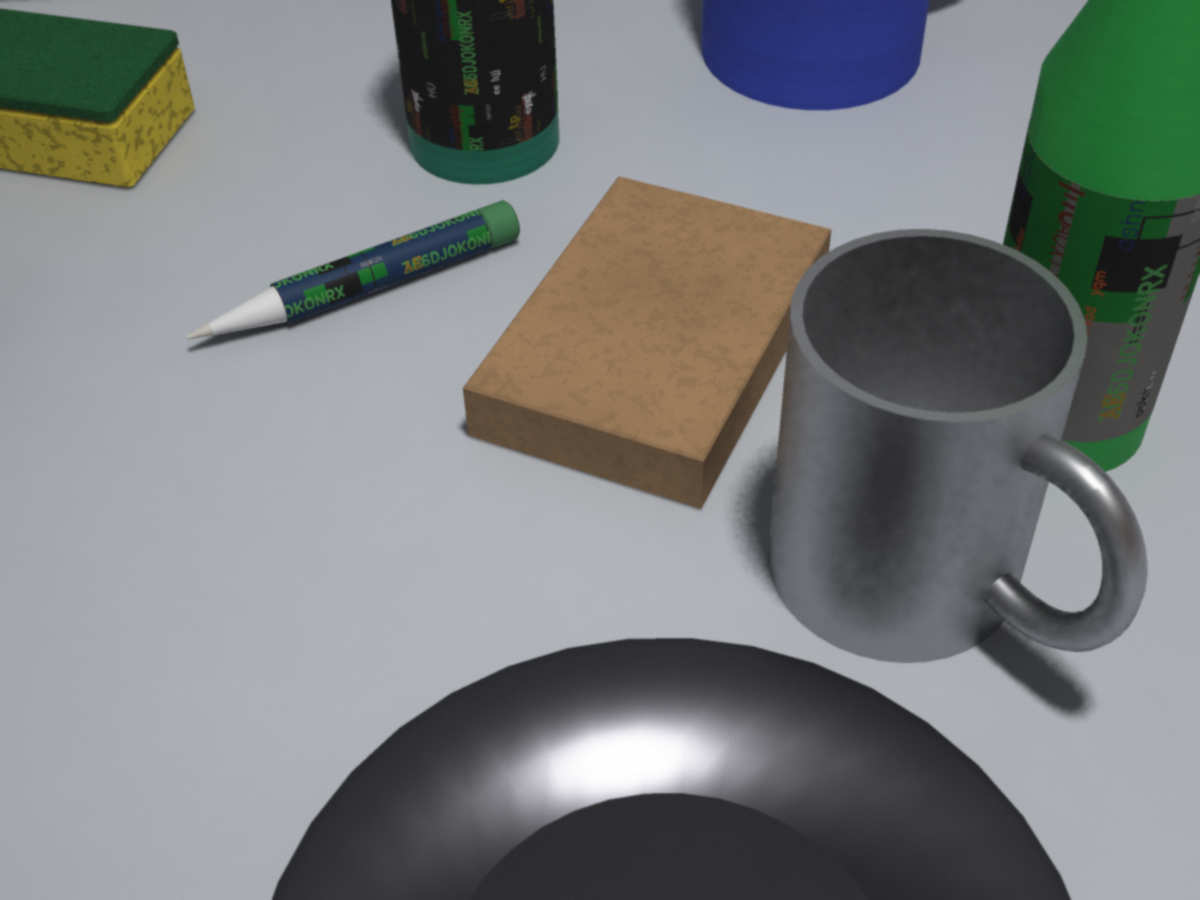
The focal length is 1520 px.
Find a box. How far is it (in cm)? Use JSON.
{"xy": [647, 340], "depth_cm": 46.7}
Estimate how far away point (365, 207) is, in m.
0.553
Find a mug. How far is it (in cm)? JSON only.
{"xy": [934, 489], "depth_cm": 35.8}
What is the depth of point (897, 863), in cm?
35.8
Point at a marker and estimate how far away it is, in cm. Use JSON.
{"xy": [371, 270], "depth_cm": 50.9}
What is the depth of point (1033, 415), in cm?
34.7
